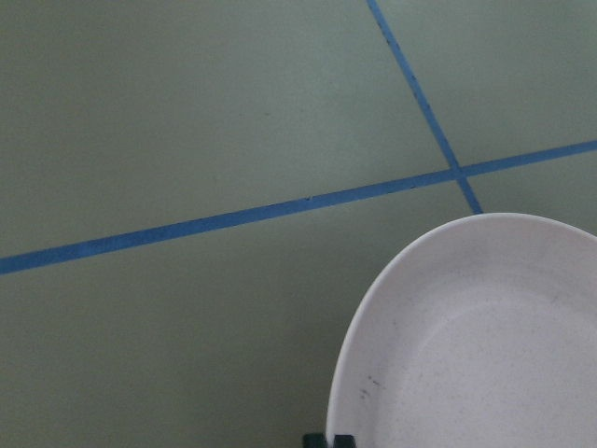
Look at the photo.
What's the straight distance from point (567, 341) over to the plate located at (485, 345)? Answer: approximately 5.1 cm
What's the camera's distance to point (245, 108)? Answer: approximately 34.8 cm
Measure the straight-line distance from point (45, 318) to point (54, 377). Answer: approximately 3.4 cm
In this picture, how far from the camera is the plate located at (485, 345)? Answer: approximately 22.7 cm
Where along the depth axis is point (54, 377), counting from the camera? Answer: approximately 24.2 cm
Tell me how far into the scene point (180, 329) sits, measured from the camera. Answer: approximately 26.8 cm
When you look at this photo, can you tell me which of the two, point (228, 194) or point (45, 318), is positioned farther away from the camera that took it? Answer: point (228, 194)
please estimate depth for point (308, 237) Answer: approximately 31.6 cm
